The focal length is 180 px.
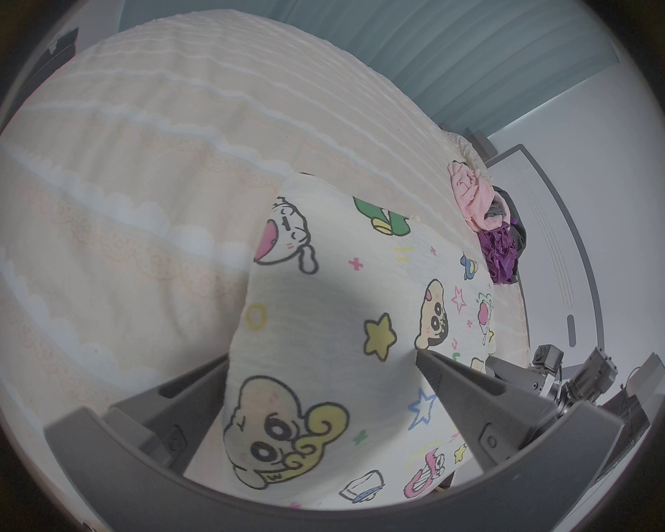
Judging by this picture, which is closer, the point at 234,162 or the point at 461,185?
the point at 234,162

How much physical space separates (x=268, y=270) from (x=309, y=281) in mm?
18

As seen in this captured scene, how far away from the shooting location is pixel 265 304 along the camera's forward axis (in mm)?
66

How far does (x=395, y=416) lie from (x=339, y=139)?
242mm

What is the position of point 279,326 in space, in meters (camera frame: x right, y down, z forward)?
(-0.019, 0.022, 0.061)

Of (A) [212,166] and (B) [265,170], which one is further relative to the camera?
(B) [265,170]

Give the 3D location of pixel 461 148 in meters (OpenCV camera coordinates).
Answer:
(0.799, -0.723, 0.831)

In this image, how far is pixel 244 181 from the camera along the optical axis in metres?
0.105

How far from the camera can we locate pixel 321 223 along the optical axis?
0.274 ft

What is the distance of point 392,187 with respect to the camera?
201 millimetres

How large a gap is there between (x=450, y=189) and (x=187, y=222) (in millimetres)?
496

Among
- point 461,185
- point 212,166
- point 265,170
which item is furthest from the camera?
point 461,185

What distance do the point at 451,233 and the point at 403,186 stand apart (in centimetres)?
12.5

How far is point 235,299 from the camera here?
0.277 feet

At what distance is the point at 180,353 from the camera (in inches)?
2.45

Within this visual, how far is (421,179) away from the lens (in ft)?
0.886

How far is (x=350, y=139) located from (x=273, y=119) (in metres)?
0.096

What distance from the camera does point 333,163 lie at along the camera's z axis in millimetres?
158

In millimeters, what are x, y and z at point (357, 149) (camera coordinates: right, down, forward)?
(31, -140, 191)

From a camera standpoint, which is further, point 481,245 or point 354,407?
point 481,245

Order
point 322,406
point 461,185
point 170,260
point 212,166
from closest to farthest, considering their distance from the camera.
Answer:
1. point 322,406
2. point 170,260
3. point 212,166
4. point 461,185

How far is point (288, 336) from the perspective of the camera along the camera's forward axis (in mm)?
61

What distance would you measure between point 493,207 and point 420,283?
1.693 feet
